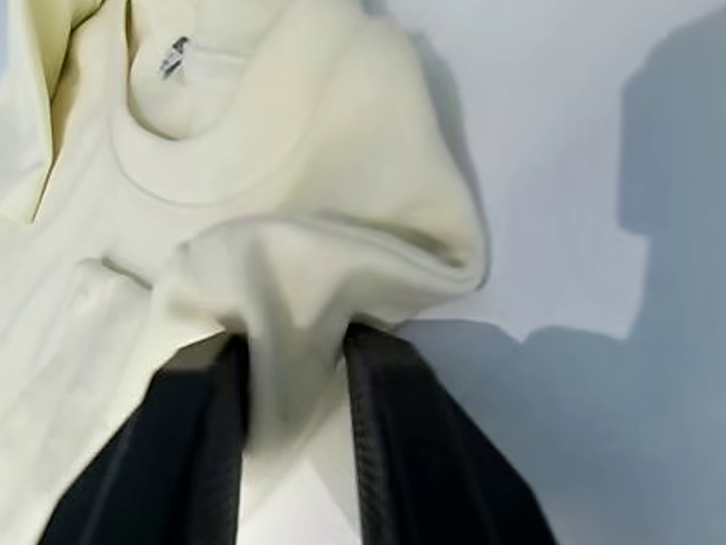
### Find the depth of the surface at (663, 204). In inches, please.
3.0 in

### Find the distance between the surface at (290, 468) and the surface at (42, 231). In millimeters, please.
186 mm

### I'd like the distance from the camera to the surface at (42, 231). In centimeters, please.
22.1 cm

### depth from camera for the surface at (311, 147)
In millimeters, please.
111 mm

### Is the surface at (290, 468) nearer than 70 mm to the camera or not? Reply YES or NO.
NO

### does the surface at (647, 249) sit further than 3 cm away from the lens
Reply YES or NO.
YES

